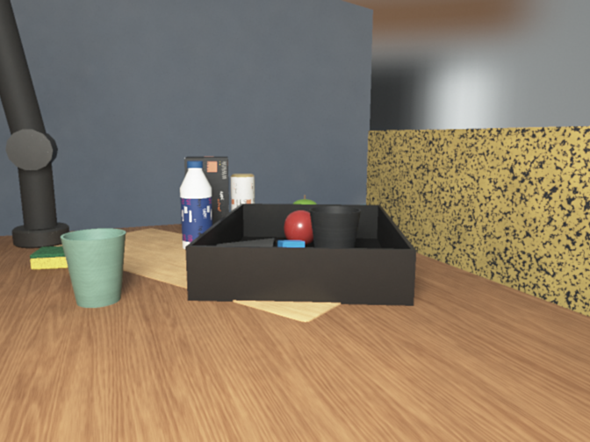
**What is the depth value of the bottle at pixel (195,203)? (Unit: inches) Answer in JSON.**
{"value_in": 34.4}

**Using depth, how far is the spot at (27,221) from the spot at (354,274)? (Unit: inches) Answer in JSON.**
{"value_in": 27.2}

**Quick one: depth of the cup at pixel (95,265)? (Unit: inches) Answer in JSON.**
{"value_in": 22.8}

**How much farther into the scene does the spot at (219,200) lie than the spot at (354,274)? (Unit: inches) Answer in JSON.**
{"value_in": 17.6}

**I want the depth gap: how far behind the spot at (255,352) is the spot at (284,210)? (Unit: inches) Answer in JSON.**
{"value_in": 20.5}

